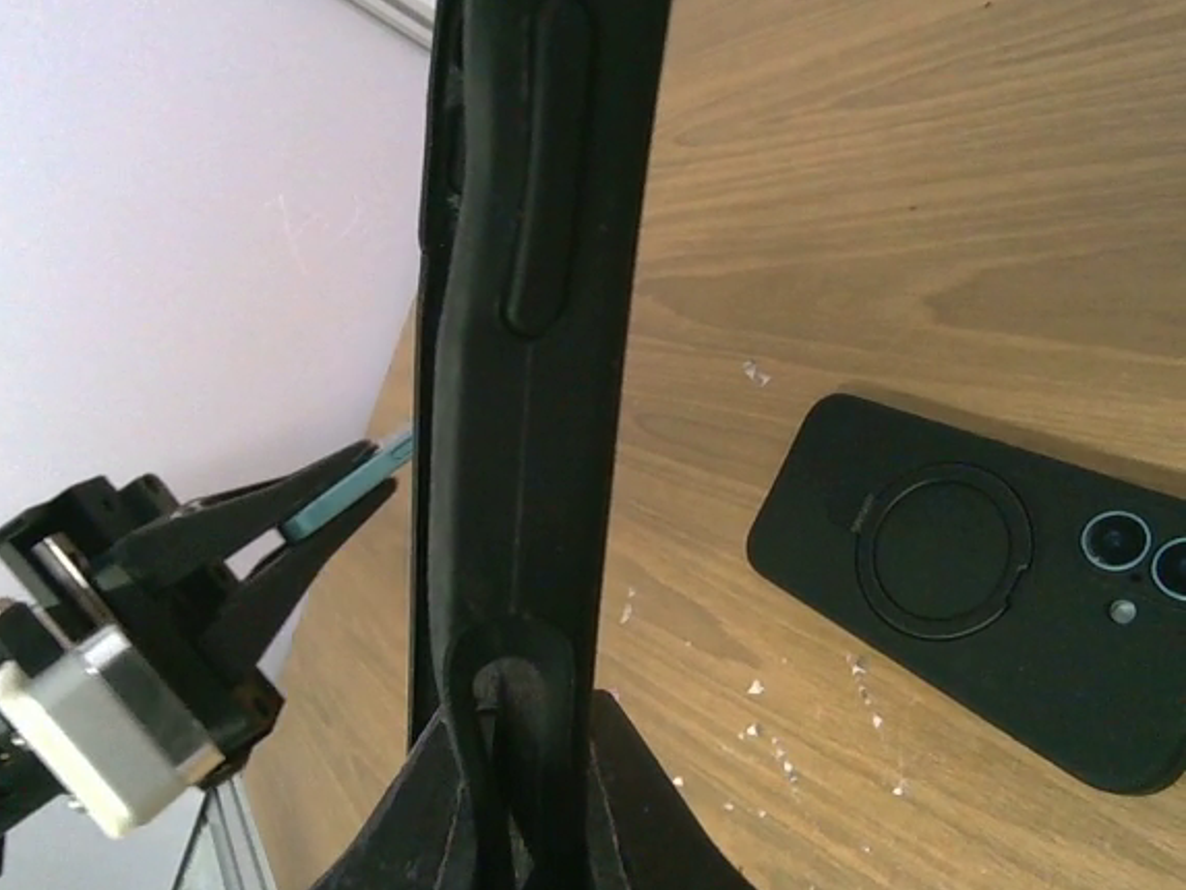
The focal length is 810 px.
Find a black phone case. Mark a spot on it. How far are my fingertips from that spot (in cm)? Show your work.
Where the fingertips would meet: at (530, 737), depth ≈ 9.6 cm
Black phone case: at (926, 532), depth ≈ 25.5 cm
Forward = object depth - fingertip depth = 25.5 - 9.6 = 15.9 cm
Right of the fingertips ≈ 12.6 cm
Down from the fingertips ≈ -0.9 cm
Distance = √(forward² + right² + down²) = √(15.9² + 12.6² + (-0.9)²) = 20.3 cm
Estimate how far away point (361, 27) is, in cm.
74.9
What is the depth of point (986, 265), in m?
0.277
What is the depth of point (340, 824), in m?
0.557
